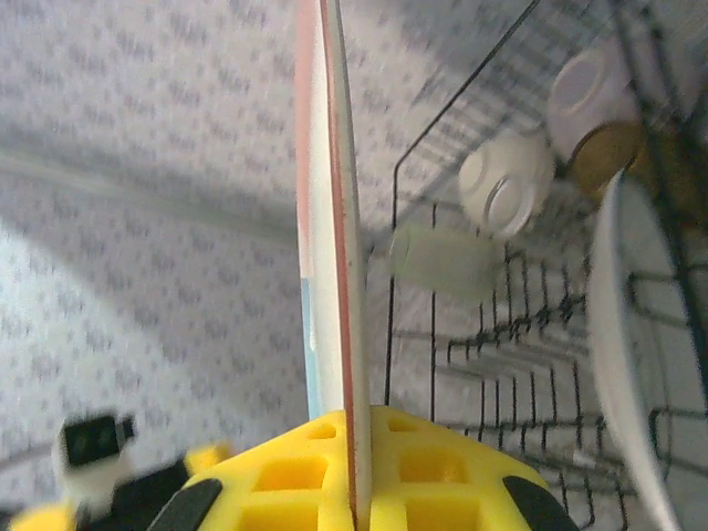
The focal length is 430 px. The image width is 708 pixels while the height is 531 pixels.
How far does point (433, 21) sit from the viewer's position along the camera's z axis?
1.638ft

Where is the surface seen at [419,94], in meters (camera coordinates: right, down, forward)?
(0.089, -0.238, 0.597)

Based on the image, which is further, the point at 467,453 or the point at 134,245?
the point at 134,245

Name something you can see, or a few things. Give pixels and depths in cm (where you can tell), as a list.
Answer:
- plate [332, 221]
- frosted cup [443, 260]: 47.1 cm

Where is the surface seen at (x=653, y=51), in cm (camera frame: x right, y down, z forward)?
(23.0, -16.6, 33.1)

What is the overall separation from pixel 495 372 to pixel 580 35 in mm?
399

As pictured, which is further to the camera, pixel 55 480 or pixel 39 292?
pixel 39 292

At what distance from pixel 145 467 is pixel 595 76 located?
0.829 metres

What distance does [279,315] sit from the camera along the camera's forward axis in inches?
35.95

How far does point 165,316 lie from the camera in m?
0.827

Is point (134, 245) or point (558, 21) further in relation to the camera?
point (134, 245)

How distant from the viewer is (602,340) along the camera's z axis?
173mm

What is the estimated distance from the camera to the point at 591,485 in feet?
1.150

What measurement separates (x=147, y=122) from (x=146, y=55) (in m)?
0.140

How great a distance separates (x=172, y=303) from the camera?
84.0cm

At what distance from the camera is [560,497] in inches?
14.75

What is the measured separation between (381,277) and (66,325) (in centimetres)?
58.4

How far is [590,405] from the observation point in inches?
14.50
